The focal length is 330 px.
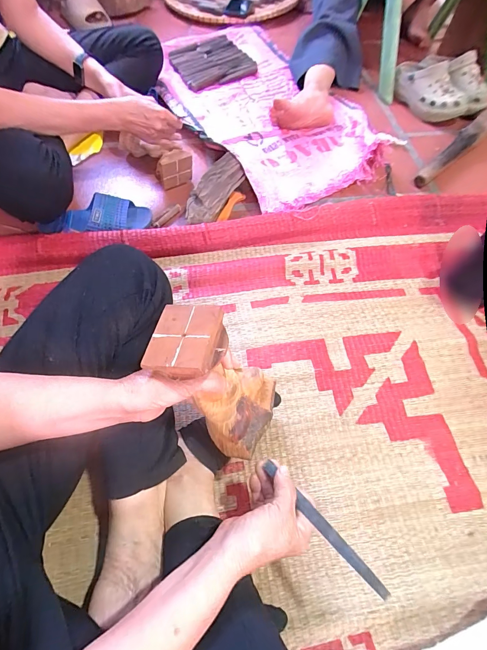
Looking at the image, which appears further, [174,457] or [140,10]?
[140,10]

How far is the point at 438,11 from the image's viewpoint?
1086mm

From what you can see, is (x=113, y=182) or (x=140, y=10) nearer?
(x=113, y=182)

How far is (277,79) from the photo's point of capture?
38.30 inches

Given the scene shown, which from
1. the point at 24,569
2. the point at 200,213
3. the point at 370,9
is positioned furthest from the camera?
the point at 370,9

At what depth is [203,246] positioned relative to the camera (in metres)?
0.645

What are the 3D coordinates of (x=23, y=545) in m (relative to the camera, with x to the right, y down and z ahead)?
(-0.216, 0.216, 0.302)

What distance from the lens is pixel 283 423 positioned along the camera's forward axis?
507 mm

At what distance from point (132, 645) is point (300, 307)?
19.82 inches

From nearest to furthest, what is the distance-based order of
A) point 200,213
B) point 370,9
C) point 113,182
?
point 200,213, point 113,182, point 370,9

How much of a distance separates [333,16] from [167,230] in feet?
2.720

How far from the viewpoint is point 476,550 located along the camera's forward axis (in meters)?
0.437

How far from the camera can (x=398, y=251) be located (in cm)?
67.1

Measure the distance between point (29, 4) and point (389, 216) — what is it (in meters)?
0.851

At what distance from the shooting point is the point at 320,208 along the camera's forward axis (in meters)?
0.681

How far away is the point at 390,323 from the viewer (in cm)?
60.4

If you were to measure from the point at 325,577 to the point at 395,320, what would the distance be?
0.419 m

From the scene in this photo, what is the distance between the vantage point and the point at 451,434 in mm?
511

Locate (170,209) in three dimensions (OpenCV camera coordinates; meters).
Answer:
(-0.156, -0.243, 0.694)

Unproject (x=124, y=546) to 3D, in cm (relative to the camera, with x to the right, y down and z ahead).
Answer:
(-13.6, 25.4, 35.8)

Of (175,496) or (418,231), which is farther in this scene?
(418,231)

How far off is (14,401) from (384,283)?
0.615 meters

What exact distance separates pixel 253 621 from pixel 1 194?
74.3 cm
